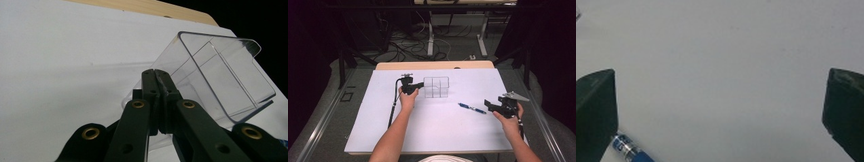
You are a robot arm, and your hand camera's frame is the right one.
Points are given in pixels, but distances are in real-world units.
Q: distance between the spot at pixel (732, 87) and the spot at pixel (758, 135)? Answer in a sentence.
My estimate is 4.3 cm.

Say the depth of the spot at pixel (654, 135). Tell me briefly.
Around 18.8 cm.

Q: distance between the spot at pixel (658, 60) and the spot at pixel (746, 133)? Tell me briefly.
approx 9.9 cm

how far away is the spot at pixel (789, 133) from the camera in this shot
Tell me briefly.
18.2 cm, roughly.

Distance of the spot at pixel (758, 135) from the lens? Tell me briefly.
18.3 cm from the camera.

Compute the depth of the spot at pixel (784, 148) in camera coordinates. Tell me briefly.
Estimated at 17.6 cm.

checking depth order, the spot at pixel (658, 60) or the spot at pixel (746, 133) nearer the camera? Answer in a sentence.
The spot at pixel (746, 133) is closer.

